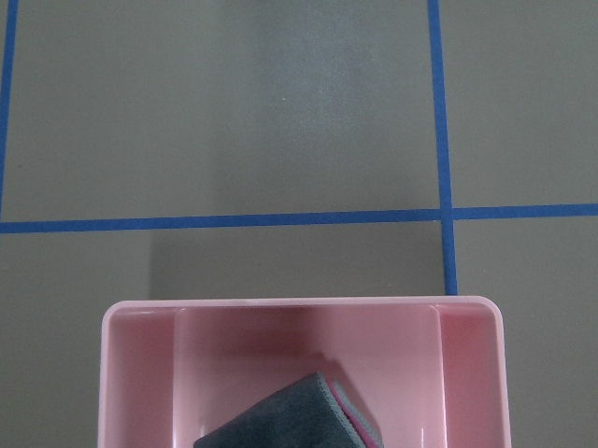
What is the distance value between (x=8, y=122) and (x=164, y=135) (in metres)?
0.152

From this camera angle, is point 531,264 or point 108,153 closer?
point 531,264

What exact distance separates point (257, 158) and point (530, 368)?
29.0 centimetres

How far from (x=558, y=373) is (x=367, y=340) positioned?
156 millimetres

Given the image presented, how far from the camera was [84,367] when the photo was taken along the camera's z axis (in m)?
0.374

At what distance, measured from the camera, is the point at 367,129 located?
384 millimetres

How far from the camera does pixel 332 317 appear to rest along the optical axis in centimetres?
36.5

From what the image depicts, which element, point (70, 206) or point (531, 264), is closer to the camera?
point (531, 264)

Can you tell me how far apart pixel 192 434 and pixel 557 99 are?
0.425 m

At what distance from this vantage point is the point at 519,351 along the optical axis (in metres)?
0.355

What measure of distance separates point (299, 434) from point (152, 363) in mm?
123

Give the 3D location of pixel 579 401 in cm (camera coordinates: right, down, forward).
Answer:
(22.6, 14.5, 34.8)

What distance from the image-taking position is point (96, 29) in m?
0.412

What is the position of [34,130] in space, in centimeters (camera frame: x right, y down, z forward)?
(-24.9, -8.7, 40.3)

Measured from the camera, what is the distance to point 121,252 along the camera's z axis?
1.261 ft

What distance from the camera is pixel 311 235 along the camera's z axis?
37.6 centimetres

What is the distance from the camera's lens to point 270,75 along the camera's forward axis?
396mm

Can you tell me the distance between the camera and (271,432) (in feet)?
1.057

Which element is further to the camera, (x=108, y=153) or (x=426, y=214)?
(x=108, y=153)

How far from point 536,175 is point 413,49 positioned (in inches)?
6.08

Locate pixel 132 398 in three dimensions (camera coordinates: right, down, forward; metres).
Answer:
(-0.115, 0.121, 0.297)
